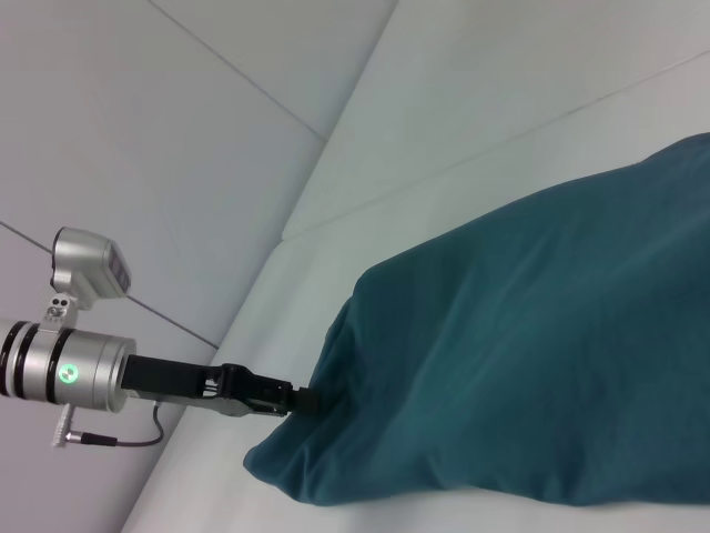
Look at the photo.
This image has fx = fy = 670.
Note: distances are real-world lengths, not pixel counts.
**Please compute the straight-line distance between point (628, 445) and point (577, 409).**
38 millimeters

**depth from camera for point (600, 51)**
568 millimeters

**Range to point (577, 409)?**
351 millimeters

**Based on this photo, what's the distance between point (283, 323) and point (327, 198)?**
217 millimeters

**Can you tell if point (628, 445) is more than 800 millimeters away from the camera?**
no

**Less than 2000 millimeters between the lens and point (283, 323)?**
yes

